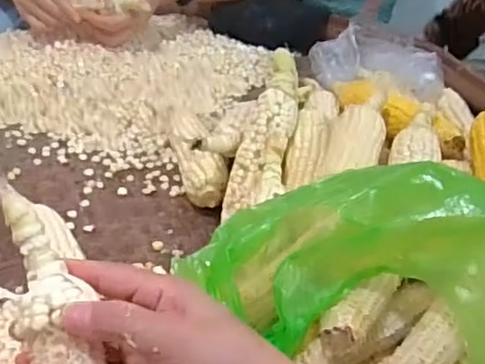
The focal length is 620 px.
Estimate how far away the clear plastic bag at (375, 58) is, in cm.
81.7
